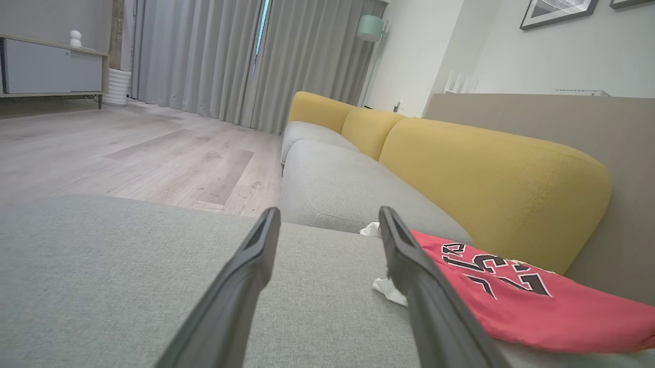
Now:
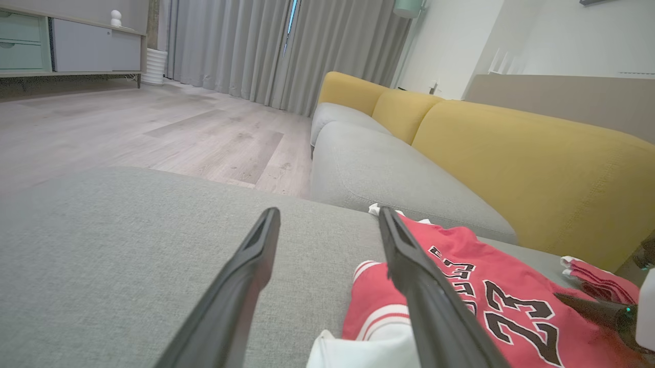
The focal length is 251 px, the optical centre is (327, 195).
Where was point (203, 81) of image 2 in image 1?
[170, 101]
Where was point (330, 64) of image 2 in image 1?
[299, 84]
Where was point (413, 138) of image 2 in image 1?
[379, 154]
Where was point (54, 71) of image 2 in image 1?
[5, 93]
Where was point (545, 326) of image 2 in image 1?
moved
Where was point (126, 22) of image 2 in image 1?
[86, 42]
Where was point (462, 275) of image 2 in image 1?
hidden
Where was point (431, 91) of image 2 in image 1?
[394, 109]
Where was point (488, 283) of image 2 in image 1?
hidden
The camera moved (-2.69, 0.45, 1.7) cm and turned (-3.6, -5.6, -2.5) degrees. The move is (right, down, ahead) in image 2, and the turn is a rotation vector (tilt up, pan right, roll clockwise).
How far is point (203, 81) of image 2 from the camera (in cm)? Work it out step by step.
Match in image 1: (170, 101)
Lens distortion: small
With the camera's turn undone = (170, 101) rotated by (3.6, 5.6, 2.5) degrees = (203, 82)
Parallax in y = 82 - 81 = 1 px, too small to triangulate
Depth by eye ≈ 324.3 cm
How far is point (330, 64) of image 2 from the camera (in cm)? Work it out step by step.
Match in image 1: (299, 84)
Lens distortion: small
With the camera's turn undone = (299, 84) rotated by (3.6, 5.6, 2.5) degrees = (329, 65)
Parallax in x = 329 - 330 = -1 px, too small to triangulate
Depth by eye ≈ 325.7 cm
